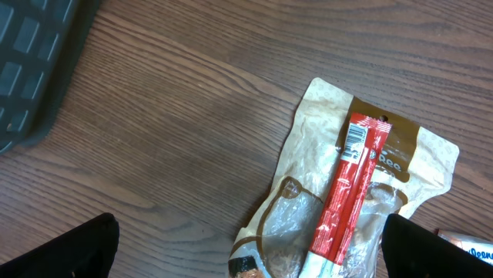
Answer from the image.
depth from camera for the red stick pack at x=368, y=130 Close to 21.2 cm.
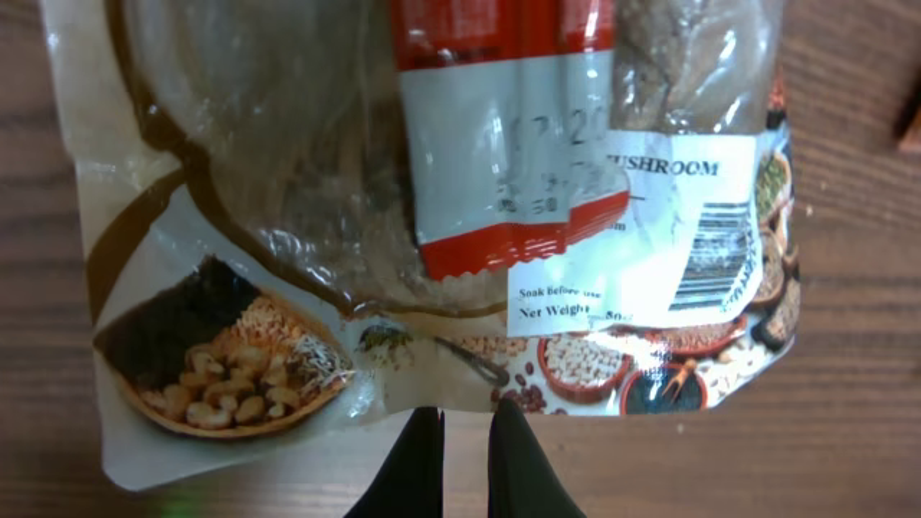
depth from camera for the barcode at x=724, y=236 Close to 7.8 cm.
